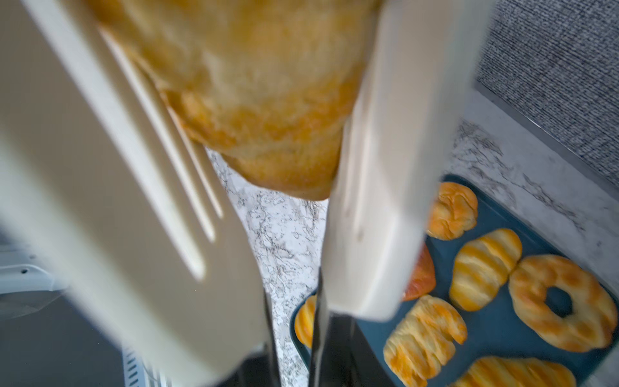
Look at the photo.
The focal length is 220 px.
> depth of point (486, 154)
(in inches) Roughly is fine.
Its depth is about 15 in.
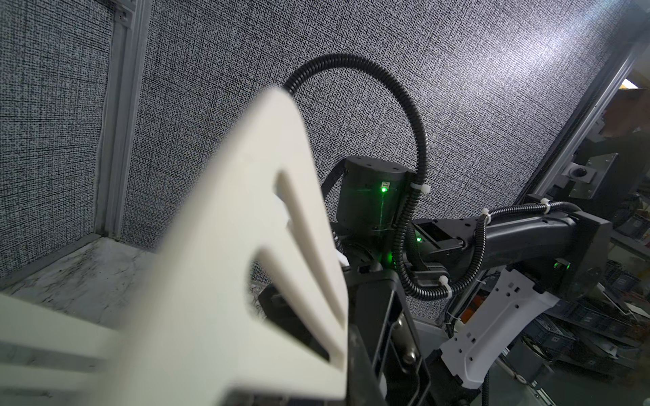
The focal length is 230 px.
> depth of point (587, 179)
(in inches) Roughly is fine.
Its depth is about 23 in.
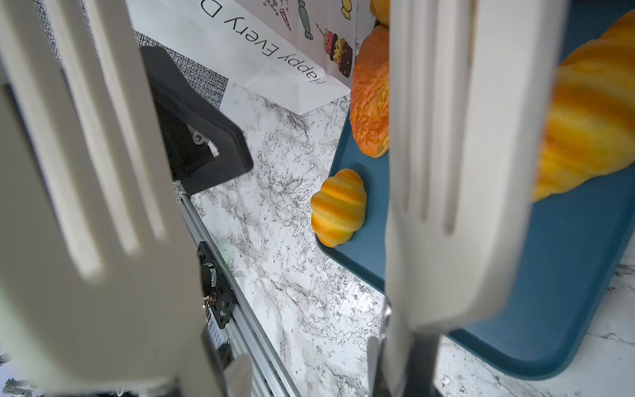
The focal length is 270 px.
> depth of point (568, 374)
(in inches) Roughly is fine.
Its depth is about 8 in.
